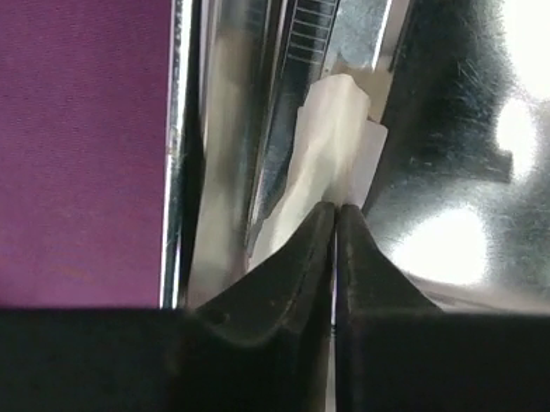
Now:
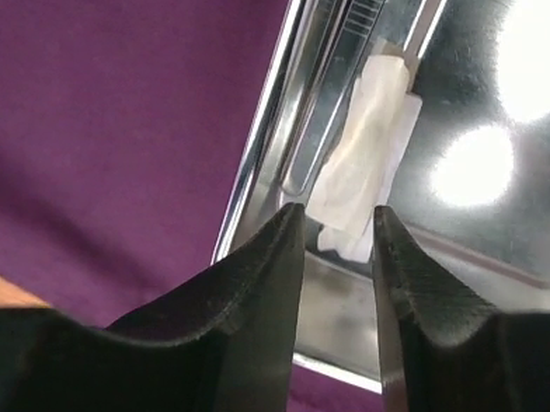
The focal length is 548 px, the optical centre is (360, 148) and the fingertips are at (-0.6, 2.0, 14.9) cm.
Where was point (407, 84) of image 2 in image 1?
[368, 109]
